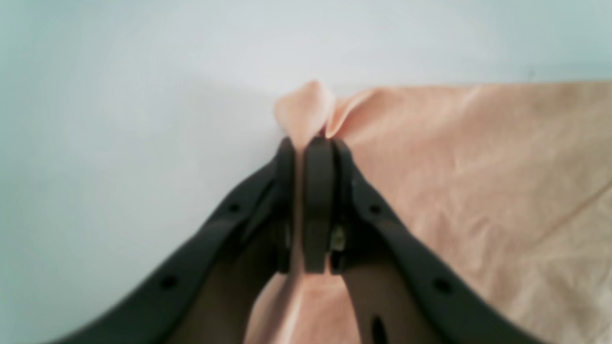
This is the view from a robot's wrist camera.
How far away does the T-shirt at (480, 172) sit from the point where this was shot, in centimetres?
16.7 centimetres.
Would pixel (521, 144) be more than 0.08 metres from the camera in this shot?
Yes.
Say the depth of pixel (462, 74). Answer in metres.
0.188 metres.
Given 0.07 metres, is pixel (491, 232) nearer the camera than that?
No.
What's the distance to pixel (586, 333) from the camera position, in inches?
7.0 inches.
